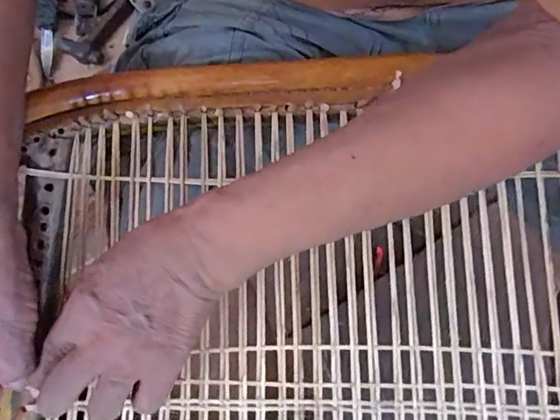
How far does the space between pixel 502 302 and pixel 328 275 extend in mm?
115

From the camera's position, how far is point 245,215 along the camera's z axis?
0.260 m

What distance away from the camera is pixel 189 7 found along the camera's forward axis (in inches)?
14.44

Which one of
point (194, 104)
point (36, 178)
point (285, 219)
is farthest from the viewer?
point (194, 104)

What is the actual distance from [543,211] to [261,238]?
205 millimetres

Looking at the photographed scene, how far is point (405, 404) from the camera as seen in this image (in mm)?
330

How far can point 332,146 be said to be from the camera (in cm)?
26.1

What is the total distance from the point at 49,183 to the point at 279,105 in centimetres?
17.7

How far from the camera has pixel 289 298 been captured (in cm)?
33.3

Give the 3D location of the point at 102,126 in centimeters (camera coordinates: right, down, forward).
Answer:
(-13.2, -6.2, 32.9)

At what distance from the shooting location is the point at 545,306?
0.339 metres

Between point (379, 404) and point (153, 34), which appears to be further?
point (153, 34)

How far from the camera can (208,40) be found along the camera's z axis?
1.174ft

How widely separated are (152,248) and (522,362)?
24.9 cm

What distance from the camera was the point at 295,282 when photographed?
33.4 cm

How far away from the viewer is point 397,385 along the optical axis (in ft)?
1.085

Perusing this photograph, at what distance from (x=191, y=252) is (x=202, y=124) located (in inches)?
4.56

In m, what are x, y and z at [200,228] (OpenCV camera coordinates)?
(-0.047, 0.010, 0.267)

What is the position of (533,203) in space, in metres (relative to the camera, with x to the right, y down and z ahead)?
(0.171, -0.007, 0.345)

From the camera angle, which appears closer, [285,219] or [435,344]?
[285,219]

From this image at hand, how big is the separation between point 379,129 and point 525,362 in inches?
7.62

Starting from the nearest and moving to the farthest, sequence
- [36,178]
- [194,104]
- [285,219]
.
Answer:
1. [285,219]
2. [36,178]
3. [194,104]

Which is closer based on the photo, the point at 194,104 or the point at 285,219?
the point at 285,219
